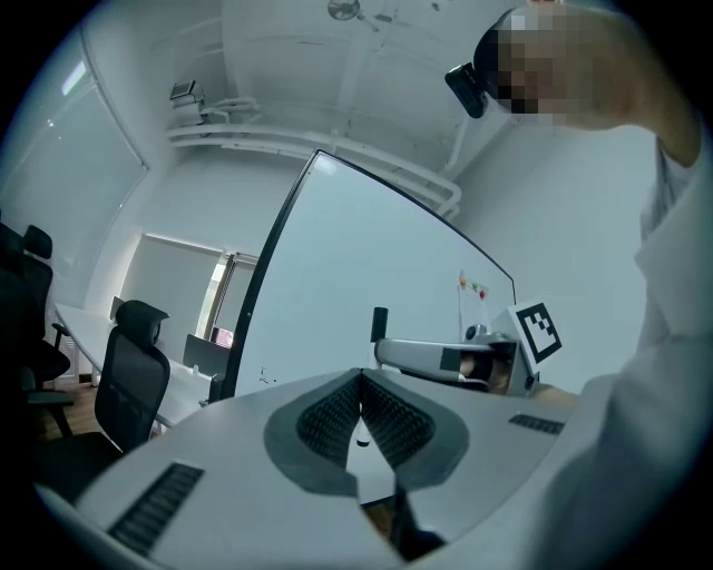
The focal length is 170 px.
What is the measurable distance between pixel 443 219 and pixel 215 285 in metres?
1.67

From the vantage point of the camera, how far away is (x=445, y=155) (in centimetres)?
165.0

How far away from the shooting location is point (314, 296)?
0.965 ft

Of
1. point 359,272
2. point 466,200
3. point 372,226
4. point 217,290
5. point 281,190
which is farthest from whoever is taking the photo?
point 466,200

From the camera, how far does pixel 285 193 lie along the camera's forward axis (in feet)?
4.59

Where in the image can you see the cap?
(380,325)

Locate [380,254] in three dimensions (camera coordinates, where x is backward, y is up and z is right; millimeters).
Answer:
(-375, 68, 50)

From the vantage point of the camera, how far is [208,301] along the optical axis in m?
1.14

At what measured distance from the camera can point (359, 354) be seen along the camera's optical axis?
0.30 metres

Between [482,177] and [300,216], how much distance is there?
2143mm

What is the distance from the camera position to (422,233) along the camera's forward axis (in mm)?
458

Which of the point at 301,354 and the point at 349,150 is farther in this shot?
the point at 349,150

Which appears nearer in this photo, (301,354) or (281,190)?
(301,354)

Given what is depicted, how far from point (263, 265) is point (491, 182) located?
214.1 cm

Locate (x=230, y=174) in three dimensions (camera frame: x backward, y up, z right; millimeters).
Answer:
(-1300, 1142, -1324)

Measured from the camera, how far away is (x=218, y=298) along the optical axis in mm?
1162

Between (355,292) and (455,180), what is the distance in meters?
2.44

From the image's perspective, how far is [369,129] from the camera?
1.51 m
